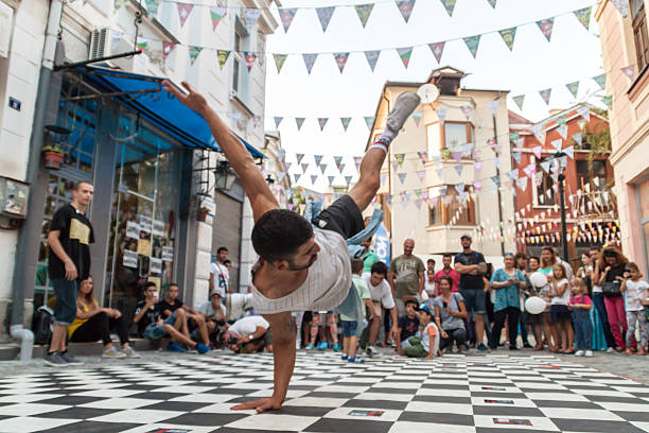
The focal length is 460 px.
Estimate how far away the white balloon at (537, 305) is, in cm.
652.3
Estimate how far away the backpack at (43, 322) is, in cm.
452.3
